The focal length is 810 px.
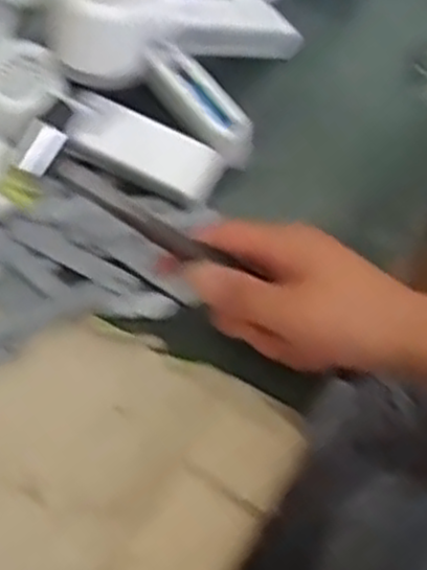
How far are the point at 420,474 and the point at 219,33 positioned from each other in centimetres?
77.2

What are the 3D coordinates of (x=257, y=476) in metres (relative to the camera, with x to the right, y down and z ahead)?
(0.025, 0.109, 0.464)

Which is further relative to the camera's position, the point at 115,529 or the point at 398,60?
the point at 398,60

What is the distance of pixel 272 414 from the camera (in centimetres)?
47.5

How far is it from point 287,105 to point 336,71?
0.042 meters

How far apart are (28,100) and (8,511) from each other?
259 mm

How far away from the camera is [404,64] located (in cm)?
57.7

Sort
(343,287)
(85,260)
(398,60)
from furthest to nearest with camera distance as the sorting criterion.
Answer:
1. (398,60)
2. (85,260)
3. (343,287)

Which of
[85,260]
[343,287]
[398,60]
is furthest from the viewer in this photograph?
[398,60]

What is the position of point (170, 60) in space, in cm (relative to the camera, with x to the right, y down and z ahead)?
(-2.9, -14.9, 53.7)

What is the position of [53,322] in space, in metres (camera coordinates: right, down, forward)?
(-0.100, 0.024, 0.502)

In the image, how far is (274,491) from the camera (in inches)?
18.22

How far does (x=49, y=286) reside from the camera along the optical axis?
0.509 meters

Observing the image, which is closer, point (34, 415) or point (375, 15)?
point (34, 415)

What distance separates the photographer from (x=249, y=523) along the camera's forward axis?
45.4 centimetres

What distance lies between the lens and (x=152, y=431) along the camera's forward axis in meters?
0.473

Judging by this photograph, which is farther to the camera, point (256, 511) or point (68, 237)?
point (68, 237)

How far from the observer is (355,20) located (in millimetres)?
597

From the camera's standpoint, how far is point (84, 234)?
522 mm

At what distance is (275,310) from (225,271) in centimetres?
3.4

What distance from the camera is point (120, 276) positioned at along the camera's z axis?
1.679 feet

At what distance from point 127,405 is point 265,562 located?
0.216m

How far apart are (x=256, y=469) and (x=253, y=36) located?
28.9 centimetres
